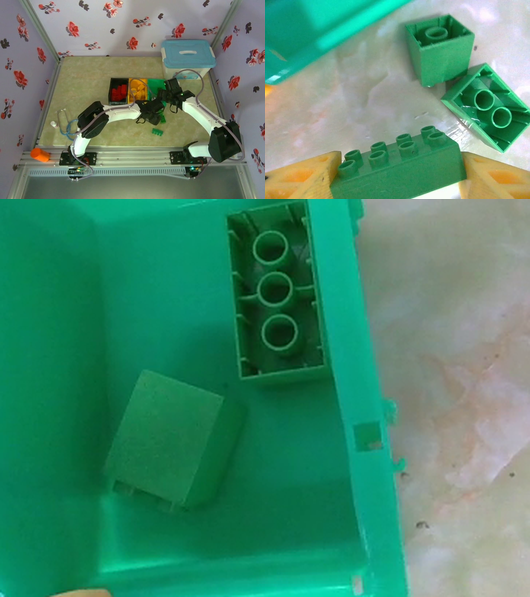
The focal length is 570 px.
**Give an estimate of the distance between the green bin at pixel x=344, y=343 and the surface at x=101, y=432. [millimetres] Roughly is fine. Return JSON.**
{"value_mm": 125}

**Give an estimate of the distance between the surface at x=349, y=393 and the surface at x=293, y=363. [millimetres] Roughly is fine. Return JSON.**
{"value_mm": 69}

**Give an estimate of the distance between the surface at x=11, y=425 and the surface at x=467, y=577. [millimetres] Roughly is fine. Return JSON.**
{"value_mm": 159}

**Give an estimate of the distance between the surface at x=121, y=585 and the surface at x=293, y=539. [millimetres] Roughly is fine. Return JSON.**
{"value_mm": 62}

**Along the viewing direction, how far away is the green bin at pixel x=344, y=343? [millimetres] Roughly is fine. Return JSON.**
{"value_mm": 140}

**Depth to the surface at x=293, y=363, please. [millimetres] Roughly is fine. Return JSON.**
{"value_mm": 205}

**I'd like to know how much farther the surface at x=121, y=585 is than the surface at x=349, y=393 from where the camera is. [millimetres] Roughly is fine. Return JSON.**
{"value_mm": 49}

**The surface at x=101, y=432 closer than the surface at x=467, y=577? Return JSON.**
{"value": false}

